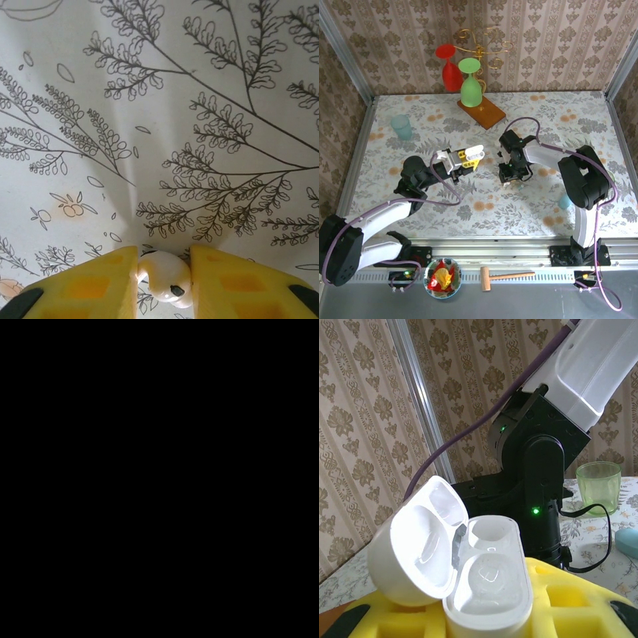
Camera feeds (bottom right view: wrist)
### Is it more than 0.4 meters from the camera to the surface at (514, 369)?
yes

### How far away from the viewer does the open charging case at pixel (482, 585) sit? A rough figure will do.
about 0.06 meters

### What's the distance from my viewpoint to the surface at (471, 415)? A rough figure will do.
about 0.81 meters

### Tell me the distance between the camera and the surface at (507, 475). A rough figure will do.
about 0.21 meters

